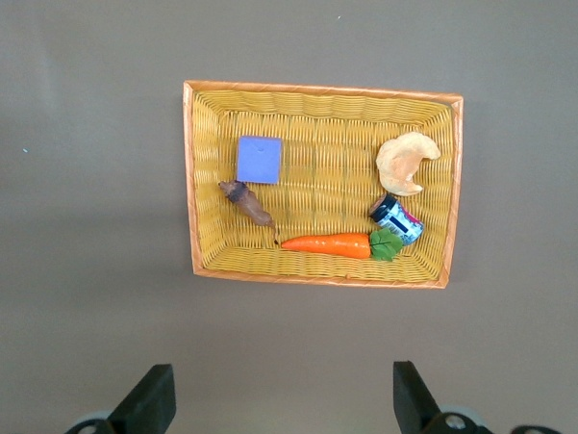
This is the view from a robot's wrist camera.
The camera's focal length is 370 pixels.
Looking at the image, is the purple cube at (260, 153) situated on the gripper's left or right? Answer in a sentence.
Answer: To reach the purple cube at (260, 153), the hand has to go left.
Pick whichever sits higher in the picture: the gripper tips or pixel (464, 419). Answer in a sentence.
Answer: In the picture, the gripper tips appear higher than pixel (464, 419).
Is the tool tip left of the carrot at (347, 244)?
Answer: Yes
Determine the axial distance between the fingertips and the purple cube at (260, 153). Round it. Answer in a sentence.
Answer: The approach depth from the fingertips to the purple cube at (260, 153) is about 38 cm.
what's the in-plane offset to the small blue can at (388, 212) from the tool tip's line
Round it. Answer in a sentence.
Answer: Before approaching the small blue can at (388, 212), the arm must first move 13 cm right and 4 cm up.
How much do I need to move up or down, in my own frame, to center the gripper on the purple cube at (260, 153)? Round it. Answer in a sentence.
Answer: In the gripper's frame, the purple cube at (260, 153)'s up/down displacement from the approach line is 13 cm up.
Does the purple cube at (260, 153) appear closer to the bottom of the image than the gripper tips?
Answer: No.
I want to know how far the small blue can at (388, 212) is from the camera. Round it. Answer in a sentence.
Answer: The small blue can at (388, 212) sits 56 cm from the camera.
